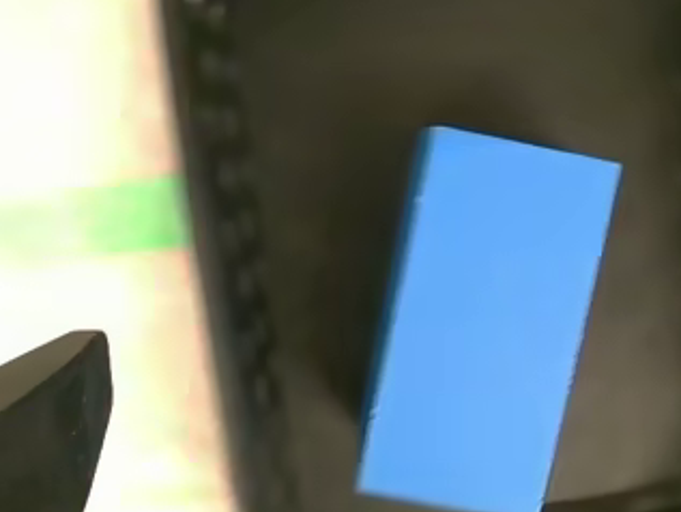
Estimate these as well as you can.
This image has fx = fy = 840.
Determine whether the blue block is narrower than 8 centimetres. Write 1 for yes and 0 for no.
=> 1
How much does the blue block measure along its longest side? Don't use digits.
=> Eight centimetres.
Tell me how far into the scene the blue block sits, measured from the camera. Don't use digits.
=> Eighteen centimetres.
